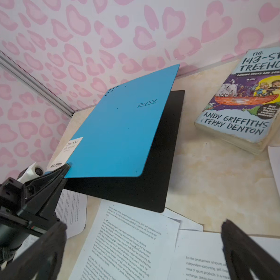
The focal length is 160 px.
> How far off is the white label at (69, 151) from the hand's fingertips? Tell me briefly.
Approximately 27.0 centimeters.
